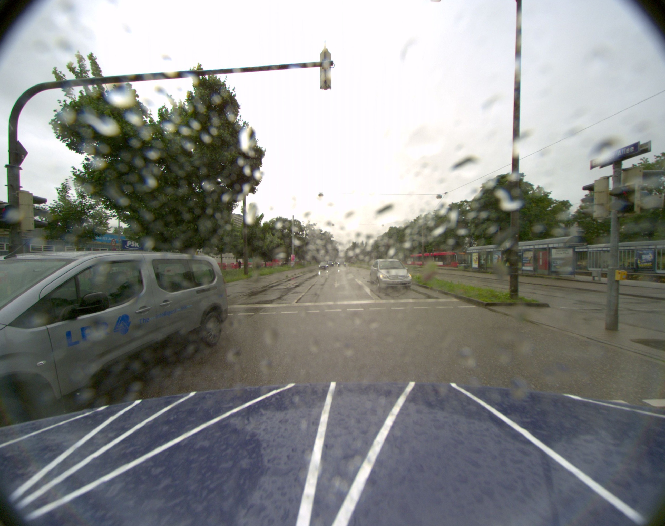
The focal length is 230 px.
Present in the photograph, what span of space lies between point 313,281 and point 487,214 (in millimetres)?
44348

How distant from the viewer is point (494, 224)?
46.6m

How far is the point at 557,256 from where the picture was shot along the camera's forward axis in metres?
18.2

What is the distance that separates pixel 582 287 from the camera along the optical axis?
46.8ft

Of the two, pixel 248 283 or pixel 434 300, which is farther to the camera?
pixel 248 283

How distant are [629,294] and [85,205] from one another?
104 ft

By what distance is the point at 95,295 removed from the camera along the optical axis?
2.79m

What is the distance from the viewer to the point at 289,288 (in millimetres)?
15166

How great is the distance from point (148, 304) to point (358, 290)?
1032cm

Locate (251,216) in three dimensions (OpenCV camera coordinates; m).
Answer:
(-8.54, -5.15, 24.33)

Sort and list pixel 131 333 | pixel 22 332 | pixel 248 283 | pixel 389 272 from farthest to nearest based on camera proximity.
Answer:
1. pixel 248 283
2. pixel 389 272
3. pixel 131 333
4. pixel 22 332

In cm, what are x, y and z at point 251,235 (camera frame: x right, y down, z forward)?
(-846, -305, 2390)

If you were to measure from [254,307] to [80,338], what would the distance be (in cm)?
702

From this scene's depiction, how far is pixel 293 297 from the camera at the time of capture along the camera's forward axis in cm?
1137

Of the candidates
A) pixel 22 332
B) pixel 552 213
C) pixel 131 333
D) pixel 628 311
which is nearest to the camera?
pixel 22 332

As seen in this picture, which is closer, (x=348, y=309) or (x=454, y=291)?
(x=348, y=309)

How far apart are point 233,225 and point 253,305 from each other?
29.0 m

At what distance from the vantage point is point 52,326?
6.94ft

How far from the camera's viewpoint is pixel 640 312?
7459 mm

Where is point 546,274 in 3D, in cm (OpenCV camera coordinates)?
(1743, 69, 1912)

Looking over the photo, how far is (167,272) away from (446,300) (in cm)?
898

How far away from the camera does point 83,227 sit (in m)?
15.6

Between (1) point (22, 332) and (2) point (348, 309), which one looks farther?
(2) point (348, 309)
